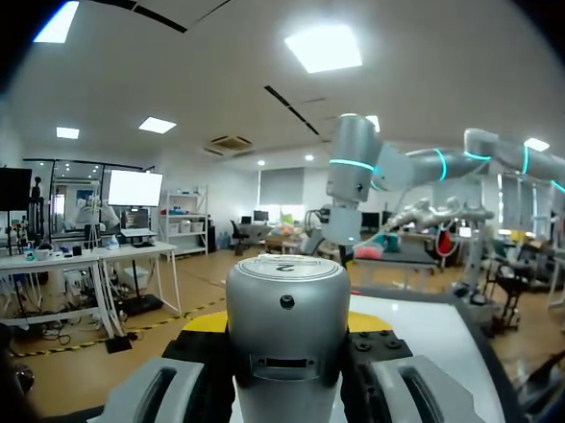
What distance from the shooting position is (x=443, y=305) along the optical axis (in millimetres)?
517

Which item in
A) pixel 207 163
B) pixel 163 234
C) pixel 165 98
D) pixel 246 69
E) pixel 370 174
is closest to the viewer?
pixel 370 174

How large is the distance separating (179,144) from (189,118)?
1.374 m

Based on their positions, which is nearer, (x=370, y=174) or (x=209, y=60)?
(x=370, y=174)

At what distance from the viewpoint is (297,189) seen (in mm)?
5652

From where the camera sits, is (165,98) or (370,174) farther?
(165,98)

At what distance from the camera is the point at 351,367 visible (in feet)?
0.177

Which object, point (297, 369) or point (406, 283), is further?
point (406, 283)

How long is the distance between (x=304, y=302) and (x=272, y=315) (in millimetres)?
12

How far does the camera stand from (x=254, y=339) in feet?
0.215

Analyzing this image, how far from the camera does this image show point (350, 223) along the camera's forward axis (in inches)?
16.12

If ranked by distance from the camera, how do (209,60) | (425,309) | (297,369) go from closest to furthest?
(297,369) → (425,309) → (209,60)

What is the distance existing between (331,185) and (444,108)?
9.681 ft

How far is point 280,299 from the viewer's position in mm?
66

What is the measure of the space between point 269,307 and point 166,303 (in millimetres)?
2417

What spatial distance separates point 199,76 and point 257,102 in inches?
37.00

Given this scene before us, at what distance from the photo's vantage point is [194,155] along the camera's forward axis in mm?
4889

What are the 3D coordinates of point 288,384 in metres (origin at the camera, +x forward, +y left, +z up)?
(0.060, -0.002, -0.069)

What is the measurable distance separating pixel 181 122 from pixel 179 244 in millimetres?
2889

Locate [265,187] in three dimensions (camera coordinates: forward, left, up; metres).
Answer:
(6.054, 0.503, 0.719)

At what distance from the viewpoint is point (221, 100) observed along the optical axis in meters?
2.459

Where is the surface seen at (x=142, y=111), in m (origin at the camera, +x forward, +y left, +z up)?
(2.362, 2.203, 1.614)

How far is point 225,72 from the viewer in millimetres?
1845
